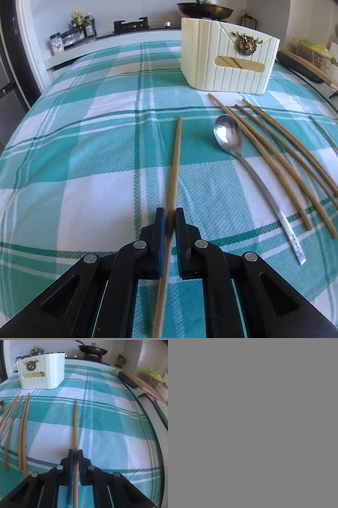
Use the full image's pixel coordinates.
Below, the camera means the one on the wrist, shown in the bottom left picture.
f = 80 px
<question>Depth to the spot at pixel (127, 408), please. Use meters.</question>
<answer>Around 0.237 meters.</answer>
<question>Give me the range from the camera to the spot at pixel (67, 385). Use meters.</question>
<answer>The spot at pixel (67, 385) sits about 0.274 meters away.</answer>
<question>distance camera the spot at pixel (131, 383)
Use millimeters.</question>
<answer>Maybe 317 millimeters.</answer>
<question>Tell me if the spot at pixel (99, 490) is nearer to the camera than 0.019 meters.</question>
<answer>nope</answer>
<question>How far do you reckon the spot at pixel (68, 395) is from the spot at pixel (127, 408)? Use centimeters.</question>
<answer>They're about 19.0 centimeters apart.</answer>
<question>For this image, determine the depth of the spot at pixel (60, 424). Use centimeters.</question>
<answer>15.8 centimeters or so.</answer>
